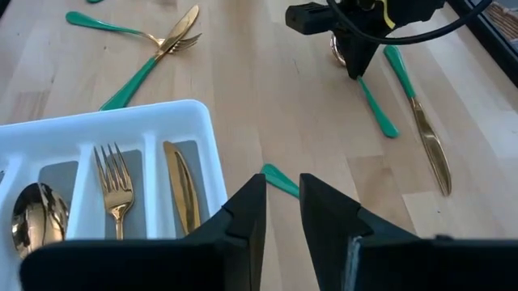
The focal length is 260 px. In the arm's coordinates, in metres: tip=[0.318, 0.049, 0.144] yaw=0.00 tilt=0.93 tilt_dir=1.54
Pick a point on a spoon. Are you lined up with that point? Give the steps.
Spoon: pixel (28, 218)
Spot straight below the gripper: (262, 256)
Offset right in the picture ≈ -0.189 m
Offset up in the picture ≈ 0.020 m
Picture right, in the arm's axes = (cos(yaw), sin(yaw)) = (cos(0.00), sin(0.00)) = (1.000, 0.000)
Picture up, in the arm's axes = (-sin(yaw), cos(yaw)) = (0.000, 1.000)
Move = offset right × picture right + offset up × picture up = -0.189 × (1.000, 0.000) + 0.020 × (0.000, 1.000) = (-0.189, 0.020) m
Target = tip + move = (0.318, 0.049) + (-0.189, 0.020) = (0.129, 0.069) m
Distance to move = √((-0.189)² + 0.020²) = 0.190 m
Lined up (within 0.02 m)? 0.190 ≥ 0.02, so no
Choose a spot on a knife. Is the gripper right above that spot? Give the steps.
Knife: pixel (182, 190)
Spot straight below the gripper: (262, 256)
Offset right in the picture ≈ -0.077 m
Offset up in the picture ≈ 0.057 m
Picture right, in the arm's axes = (cos(yaw), sin(yaw)) = (cos(0.00), sin(0.00)) = (1.000, 0.000)
Picture up, in the arm's axes = (-sin(yaw), cos(yaw)) = (0.000, 1.000)
Move = offset right × picture right + offset up × picture up = -0.077 × (1.000, 0.000) + 0.057 × (0.000, 1.000) = (-0.077, 0.057) m
Target = tip + move = (0.318, 0.049) + (-0.077, 0.057) = (0.241, 0.106) m
Distance to move = √((-0.077)² + 0.057²) = 0.096 m
Lined up (within 0.02 m)? 0.096 ≥ 0.02, so no
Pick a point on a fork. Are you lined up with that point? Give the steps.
Fork: pixel (114, 190)
Spot straight below the gripper: (262, 256)
Offset right in the picture ≈ -0.140 m
Offset up in the picture ≈ 0.054 m
Picture right, in the arm's axes = (cos(yaw), sin(yaw)) = (cos(0.00), sin(0.00)) = (1.000, 0.000)
Picture up, in the arm's axes = (-sin(yaw), cos(yaw)) = (0.000, 1.000)
Move = offset right × picture right + offset up × picture up = -0.140 × (1.000, 0.000) + 0.054 × (0.000, 1.000) = (-0.140, 0.054) m
Target = tip + move = (0.318, 0.049) + (-0.140, 0.054) = (0.178, 0.103) m
Distance to move = √((-0.140)² + 0.054²) = 0.150 m
Lined up (within 0.02 m)? 0.150 ≥ 0.02, so no
